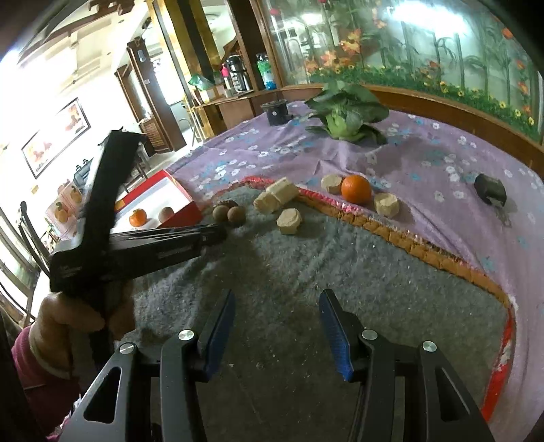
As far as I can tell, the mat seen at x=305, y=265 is 18.6cm from the camera.
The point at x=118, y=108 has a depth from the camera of 282.8cm.
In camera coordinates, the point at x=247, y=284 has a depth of 18.8cm.
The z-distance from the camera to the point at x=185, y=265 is 21.9cm.
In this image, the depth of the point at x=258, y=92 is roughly 128.6cm.
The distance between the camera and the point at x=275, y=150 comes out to 37.5cm.
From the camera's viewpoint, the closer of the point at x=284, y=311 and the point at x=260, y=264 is the point at x=284, y=311.
